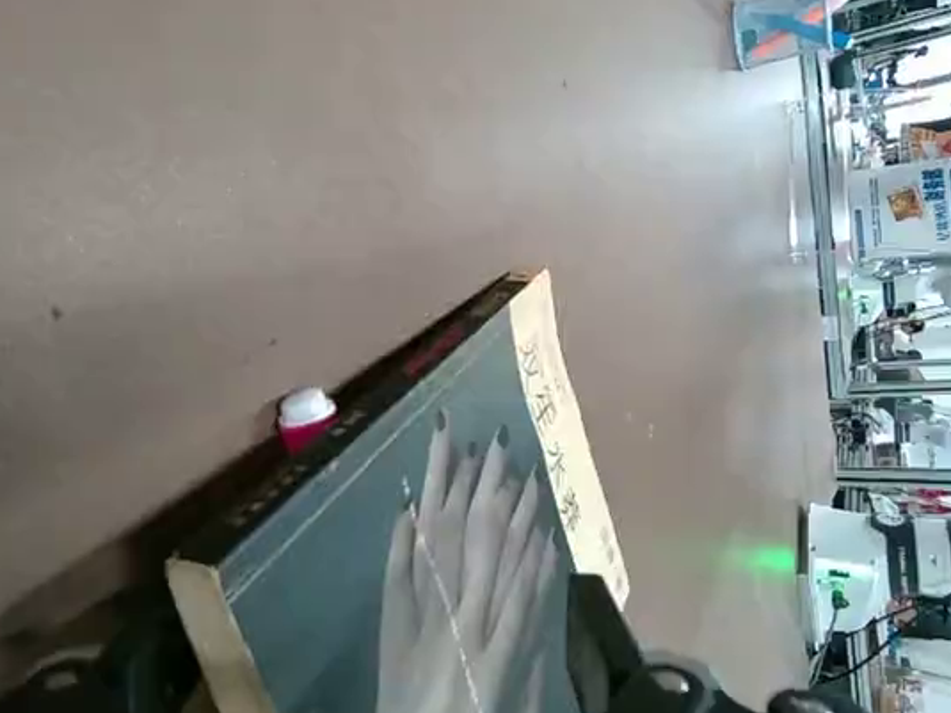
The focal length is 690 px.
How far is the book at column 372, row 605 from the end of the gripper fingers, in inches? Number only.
0.3
